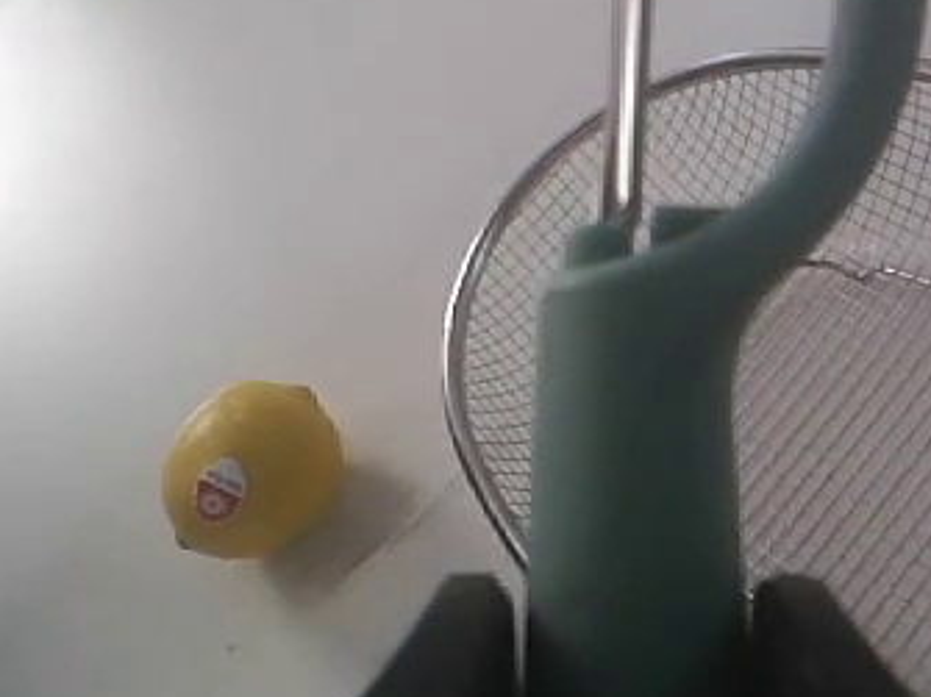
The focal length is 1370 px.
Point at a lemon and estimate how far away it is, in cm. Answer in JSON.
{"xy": [251, 470], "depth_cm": 45.5}
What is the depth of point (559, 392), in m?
0.110
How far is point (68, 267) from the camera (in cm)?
61.5
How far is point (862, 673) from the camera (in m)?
0.095
